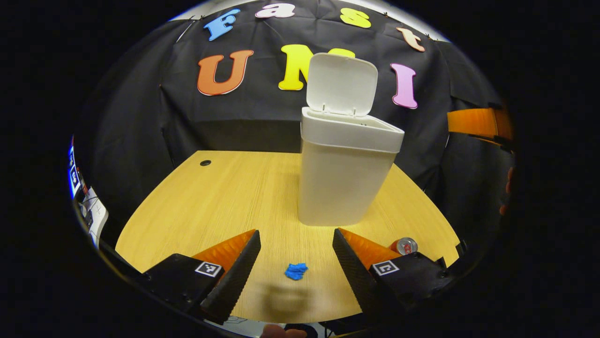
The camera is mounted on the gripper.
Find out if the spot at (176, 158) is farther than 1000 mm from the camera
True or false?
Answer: False.
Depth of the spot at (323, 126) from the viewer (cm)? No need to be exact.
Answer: Roughly 19 cm.
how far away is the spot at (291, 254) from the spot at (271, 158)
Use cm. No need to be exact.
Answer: Roughly 43 cm.
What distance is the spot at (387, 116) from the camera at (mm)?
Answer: Roughly 547 mm.
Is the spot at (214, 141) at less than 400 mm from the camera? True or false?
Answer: False.
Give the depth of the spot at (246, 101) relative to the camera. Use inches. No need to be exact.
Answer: Roughly 20 in.
